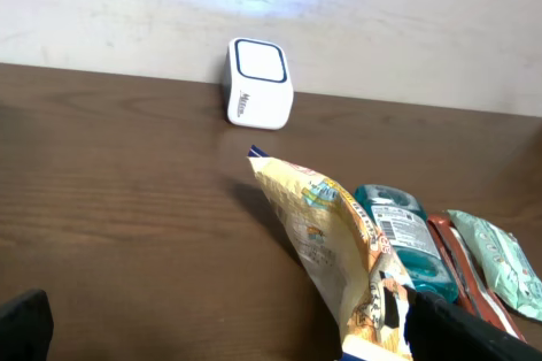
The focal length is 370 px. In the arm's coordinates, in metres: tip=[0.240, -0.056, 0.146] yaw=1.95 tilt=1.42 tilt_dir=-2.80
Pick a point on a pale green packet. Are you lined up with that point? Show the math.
Pale green packet: pixel (513, 282)
Going straight down, the gripper lands: below the image
Error right in the image ≈ 0.291 m
Error up in the image ≈ 0.158 m
Image right, in the arm's axes = (cos(yaw), sin(yaw)) = (cos(1.95), sin(1.95)) = (-0.370, 0.929)
Image up, in the arm's axes = (-sin(yaw), cos(yaw)) = (-0.929, -0.370)
Move = error right · image right + error up · image up = 0.291 · (-0.370, 0.929) + 0.158 · (-0.929, -0.370) = (-0.254, 0.212) m
Target = tip + move = (0.240, -0.056) + (-0.254, 0.212) = (-0.014, 0.156) m
Length of the move = √((-0.254)² + 0.212²) = 0.331 m
Lined up (within 0.02 m)? 0.331 ≥ 0.02, so no
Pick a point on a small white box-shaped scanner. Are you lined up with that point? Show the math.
Small white box-shaped scanner: pixel (255, 83)
Going straight down, the gripper lands: below the image
Error right in the image ≈ 0.060 m
Error up in the image ≈ 0.420 m
Image right, in the arm's axes = (cos(yaw), sin(yaw)) = (cos(1.95), sin(1.95)) = (-0.370, 0.929)
Image up, in the arm's axes = (-sin(yaw), cos(yaw)) = (-0.929, -0.370)
Move = error right · image right + error up · image up = 0.060 · (-0.370, 0.929) + 0.420 · (-0.929, -0.370) = (-0.412, -0.100) m
Target = tip + move = (0.240, -0.056) + (-0.412, -0.100) = (-0.172, -0.156) m
Length of the move = √((-0.412)² + (-0.100)²) = 0.424 m
Lined up (within 0.02 m)? 0.424 ≥ 0.02, so no
